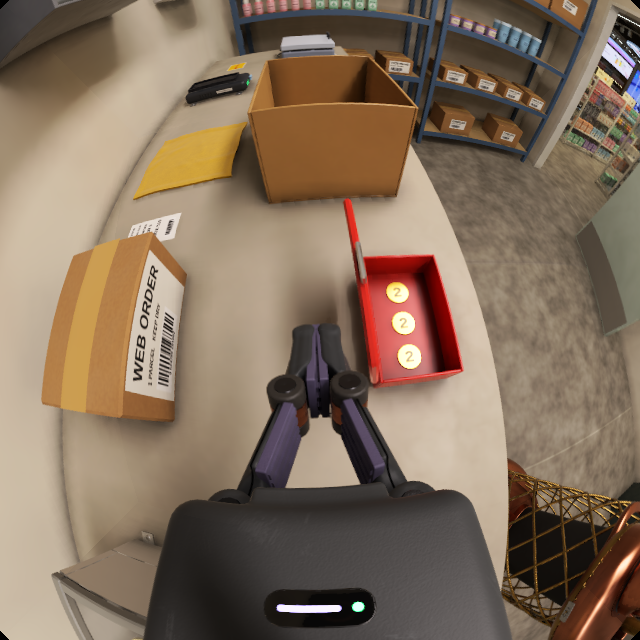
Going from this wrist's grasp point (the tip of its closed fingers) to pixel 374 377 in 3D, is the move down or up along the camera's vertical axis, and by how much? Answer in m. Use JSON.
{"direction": "down", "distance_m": 0.025}

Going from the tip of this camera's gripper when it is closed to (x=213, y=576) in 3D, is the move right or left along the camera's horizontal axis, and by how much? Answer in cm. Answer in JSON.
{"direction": "left", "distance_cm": 1.9}

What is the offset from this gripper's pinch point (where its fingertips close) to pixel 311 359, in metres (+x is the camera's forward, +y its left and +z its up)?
(-0.021, 0.003, 0.002)

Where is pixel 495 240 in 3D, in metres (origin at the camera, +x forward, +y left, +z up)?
(1.444, -1.146, 0.519)

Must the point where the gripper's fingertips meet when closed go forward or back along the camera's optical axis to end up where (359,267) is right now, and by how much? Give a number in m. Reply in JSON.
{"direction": "forward", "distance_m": 0.036}

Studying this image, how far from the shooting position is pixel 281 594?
0.029 metres

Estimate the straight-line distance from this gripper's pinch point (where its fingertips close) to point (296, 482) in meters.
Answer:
0.189

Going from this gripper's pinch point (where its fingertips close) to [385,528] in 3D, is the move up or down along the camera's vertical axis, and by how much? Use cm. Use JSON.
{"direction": "down", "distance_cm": 2.1}

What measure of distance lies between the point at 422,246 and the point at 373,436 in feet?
1.077

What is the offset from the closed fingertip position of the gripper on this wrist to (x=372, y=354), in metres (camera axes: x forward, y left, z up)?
(0.025, -0.033, -0.002)

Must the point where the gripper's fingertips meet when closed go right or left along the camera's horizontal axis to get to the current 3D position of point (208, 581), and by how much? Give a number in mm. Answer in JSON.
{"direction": "left", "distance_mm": 20}

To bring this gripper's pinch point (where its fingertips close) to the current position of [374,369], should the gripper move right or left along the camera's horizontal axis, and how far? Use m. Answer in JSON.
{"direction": "right", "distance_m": 0.036}

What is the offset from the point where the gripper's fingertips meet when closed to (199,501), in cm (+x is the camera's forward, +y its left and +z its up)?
(-8.7, 2.7, -2.3)

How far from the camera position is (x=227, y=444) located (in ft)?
0.857

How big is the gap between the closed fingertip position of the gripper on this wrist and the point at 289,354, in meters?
0.167

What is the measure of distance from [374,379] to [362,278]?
8.8 centimetres

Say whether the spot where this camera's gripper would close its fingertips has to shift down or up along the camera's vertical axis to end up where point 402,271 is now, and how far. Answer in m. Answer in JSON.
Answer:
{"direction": "up", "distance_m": 0.080}

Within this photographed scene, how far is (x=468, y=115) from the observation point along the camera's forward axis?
153.4 cm

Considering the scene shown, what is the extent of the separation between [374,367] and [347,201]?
135 millimetres

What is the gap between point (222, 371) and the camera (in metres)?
0.291
